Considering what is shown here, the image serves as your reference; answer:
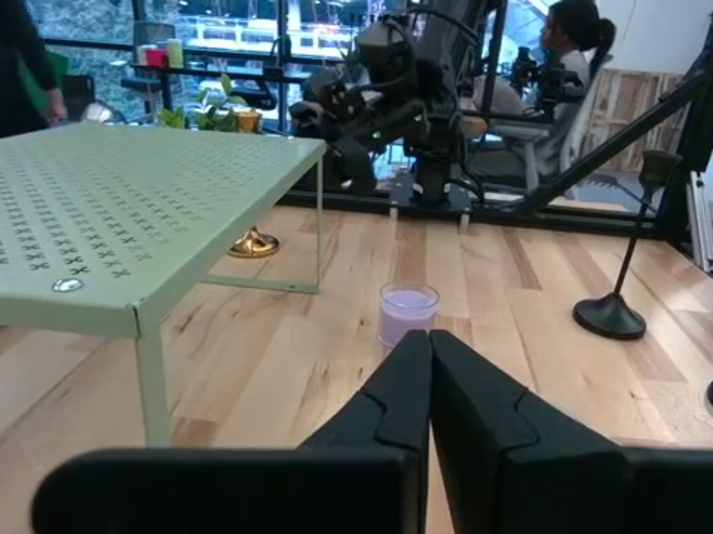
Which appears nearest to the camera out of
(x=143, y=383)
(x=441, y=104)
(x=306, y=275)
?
(x=143, y=383)

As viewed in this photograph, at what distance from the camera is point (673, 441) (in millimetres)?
336

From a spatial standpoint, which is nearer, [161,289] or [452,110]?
[161,289]

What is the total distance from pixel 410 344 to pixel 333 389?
296 millimetres

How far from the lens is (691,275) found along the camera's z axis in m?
0.61

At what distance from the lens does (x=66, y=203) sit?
265 mm

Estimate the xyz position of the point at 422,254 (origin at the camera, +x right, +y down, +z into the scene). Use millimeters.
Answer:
(89, -17, 635)

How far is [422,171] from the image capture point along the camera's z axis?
0.76m

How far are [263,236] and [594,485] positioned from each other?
65.0 cm

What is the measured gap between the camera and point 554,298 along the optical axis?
53.6cm

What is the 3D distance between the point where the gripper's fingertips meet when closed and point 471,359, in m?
0.02

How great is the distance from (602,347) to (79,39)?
4.98 metres

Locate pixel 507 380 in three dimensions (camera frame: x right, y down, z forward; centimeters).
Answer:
(2.5, 1.9, 7.7)

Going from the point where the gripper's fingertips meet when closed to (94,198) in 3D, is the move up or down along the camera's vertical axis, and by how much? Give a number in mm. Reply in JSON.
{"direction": "up", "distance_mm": 58}

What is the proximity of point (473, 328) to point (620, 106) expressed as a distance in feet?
13.54

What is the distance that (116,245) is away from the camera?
0.22 metres

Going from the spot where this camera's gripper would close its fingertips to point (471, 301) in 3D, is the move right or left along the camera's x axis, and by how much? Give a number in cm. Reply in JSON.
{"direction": "right", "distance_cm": 11.0}

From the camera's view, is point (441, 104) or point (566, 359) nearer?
point (566, 359)

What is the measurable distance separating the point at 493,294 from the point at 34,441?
0.43 m

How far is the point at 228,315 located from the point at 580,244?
51.7 centimetres

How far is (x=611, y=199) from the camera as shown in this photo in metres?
0.85

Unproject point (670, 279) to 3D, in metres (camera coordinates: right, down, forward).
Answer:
(0.410, 0.017, 0.598)

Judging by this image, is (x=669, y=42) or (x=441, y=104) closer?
(x=441, y=104)

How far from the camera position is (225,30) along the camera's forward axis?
13.236ft

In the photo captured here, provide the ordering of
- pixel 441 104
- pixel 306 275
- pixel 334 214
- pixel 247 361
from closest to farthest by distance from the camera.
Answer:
pixel 247 361, pixel 306 275, pixel 441 104, pixel 334 214

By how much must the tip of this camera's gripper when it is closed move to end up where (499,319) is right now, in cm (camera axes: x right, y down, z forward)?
(13.2, 3.5, 38.1)

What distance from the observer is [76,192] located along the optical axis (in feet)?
0.94
